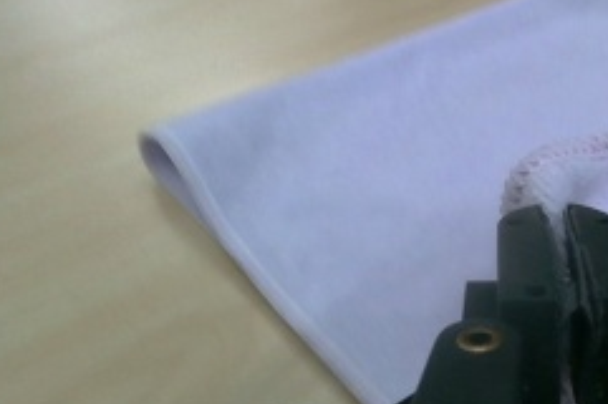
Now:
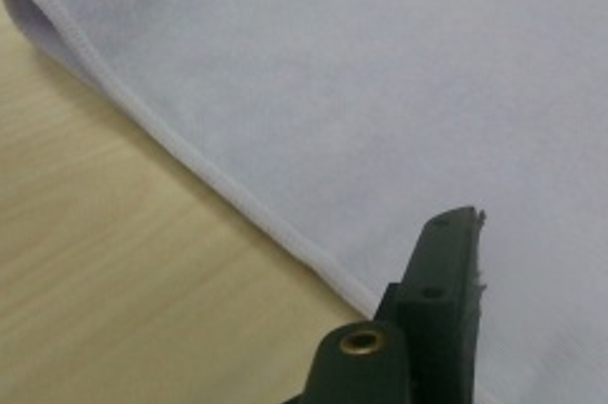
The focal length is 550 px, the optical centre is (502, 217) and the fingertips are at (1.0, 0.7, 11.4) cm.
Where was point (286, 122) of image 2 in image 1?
[380, 275]
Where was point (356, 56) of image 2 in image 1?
[446, 203]
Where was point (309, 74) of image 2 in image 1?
[401, 221]
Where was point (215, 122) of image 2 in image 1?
[315, 274]
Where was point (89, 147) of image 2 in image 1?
[201, 291]
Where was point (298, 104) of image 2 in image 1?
[392, 255]
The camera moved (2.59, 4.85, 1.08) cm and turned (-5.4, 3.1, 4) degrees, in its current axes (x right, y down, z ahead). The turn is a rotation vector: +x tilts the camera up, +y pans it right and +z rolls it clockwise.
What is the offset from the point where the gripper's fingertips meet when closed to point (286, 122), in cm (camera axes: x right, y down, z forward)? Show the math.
Same point in image 1: (380, 275)
Lens distortion: small
Without the rotation = (380, 275) rotated by (5.4, -3.1, -4) degrees = (352, 233)
Parallax in y = 233 − 122 = 111 px
Pixels from centre = 233 − 217 = 16 px
Depth = (focal length × move down − pixels from centre × move ahead) ÷ parallax = (550 × 4.85 − 16 × 1.08) ÷ 111 = (2667.5 − 17.28) ÷ 111 = 2650.22 ÷ 111 = 23.9 cm
Right of the camera = (x − centre x) × depth ÷ focal length = (286 − 502) × 23.9 ÷ 550 = -9.4 cm
Down from the camera = (y − centre y) × depth ÷ focal length = (122 − 217) × 23.9 ÷ 550 = -4.1 cm
Offset = (right, down, depth) − fingertips = (-9.4, -4.1, 23.9) − (1.0, 0.7, 11.4) = (-10.4, -4.8, 12.5) cm
Is that point where the fingertips would close? no
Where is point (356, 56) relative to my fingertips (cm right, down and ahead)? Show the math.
Same point in image 1: (446, 203)
Lens distortion: small
Without the rotation = (446, 203) rotated by (5.4, -3.1, -4) degrees = (413, 156)
Parallax in y = 156 − 56 = 100 px
Pixels from centre = 156 − 217 = -61 px
Depth = (focal length × move down − pixels from centre × move ahead) ÷ parallax = (550 × 4.85 − (-61) × 1.08) ÷ 100 = (2667.5 − (-65.88)) ÷ 100 = 2733.38 ÷ 100 = 27.3 cm
Right of the camera = (x − centre x) × depth ÷ focal length = (356 − 502) × 27.3 ÷ 550 = -7.2 cm
Down from the camera = (y − centre y) × depth ÷ focal length = (56 − 217) × 27.3 ÷ 550 = -8.0 cm
Offset = (right, down, depth) − fingertips = (-7.2, -8.0, 27.3) − (1.0, 0.7, 11.4) = (-8.2, -8.7, 15.9) cm
Is that point where the fingertips would close? no
